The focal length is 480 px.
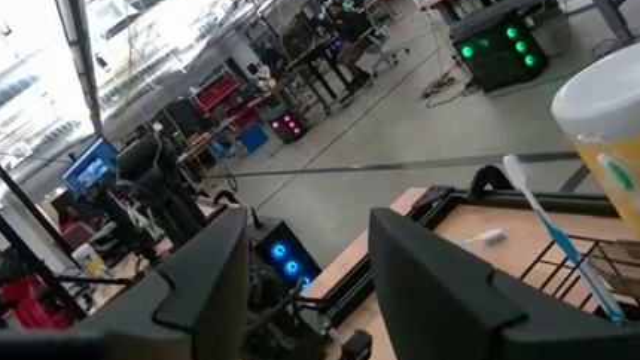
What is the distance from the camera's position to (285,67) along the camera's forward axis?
18.207ft

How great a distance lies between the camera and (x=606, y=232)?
59.1 centimetres

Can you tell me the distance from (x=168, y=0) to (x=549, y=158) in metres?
4.075

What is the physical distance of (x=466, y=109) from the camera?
380.2 cm

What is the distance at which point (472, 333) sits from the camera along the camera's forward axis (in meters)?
0.068

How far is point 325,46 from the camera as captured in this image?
562.8 centimetres

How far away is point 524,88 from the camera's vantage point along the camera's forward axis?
135.65 inches

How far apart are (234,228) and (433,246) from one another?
0.036 m

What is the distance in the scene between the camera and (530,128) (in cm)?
292.5

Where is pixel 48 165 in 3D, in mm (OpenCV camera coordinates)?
(-2702, -134, 4538)

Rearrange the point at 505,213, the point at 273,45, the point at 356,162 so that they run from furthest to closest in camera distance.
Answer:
1. the point at 273,45
2. the point at 356,162
3. the point at 505,213

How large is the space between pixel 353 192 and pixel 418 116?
1.056m

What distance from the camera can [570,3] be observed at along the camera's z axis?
11.456 feet

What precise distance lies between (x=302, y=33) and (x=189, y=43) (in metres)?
1.310

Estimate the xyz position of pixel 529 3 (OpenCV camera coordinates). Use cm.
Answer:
(138.2, -117.7, 328.7)

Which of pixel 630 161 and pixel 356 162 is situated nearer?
pixel 630 161

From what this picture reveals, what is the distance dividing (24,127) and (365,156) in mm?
3262

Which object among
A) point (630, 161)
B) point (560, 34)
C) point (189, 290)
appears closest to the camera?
point (189, 290)

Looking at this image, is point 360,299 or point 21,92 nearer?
point 360,299

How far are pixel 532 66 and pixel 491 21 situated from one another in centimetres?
41.3

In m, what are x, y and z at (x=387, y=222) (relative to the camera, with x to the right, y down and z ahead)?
(0.013, 0.008, 0.099)

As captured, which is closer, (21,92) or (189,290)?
(189,290)

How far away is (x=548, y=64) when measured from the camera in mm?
3491
